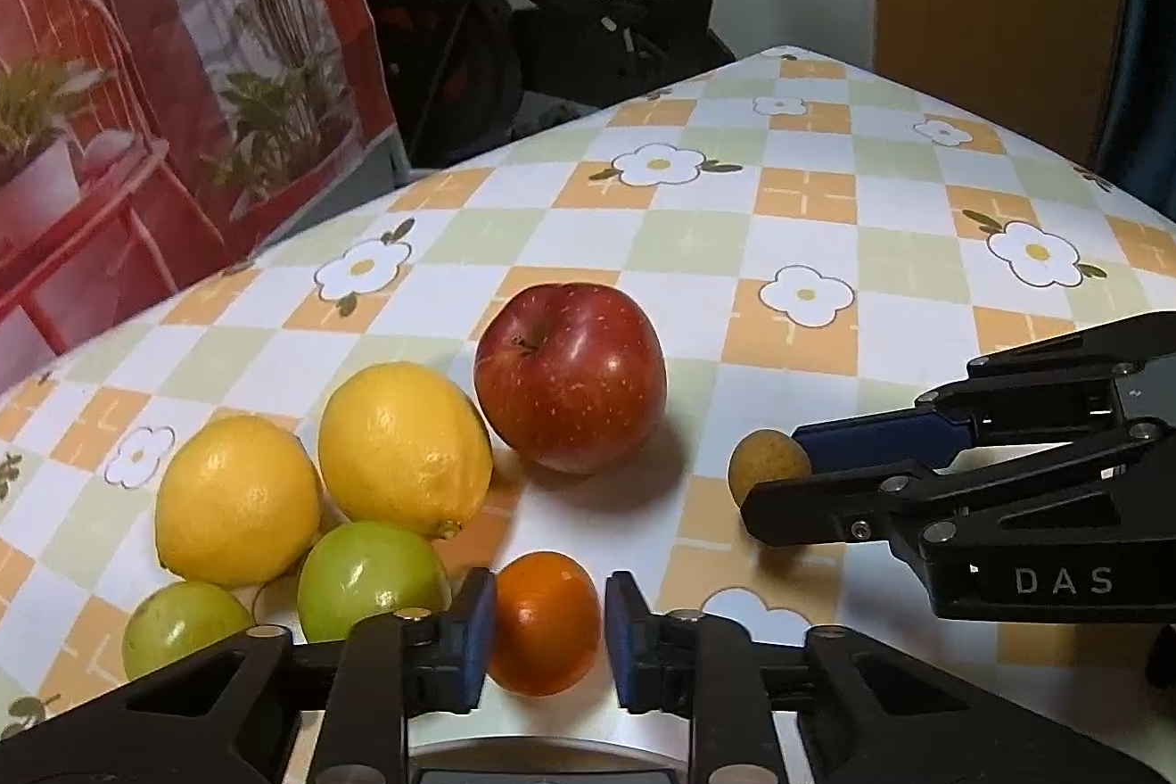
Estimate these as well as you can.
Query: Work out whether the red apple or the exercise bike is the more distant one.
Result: the exercise bike
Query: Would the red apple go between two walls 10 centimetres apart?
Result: yes
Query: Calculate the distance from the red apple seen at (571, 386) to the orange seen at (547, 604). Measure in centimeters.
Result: 6.8 centimetres
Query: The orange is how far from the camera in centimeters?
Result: 15.0 centimetres
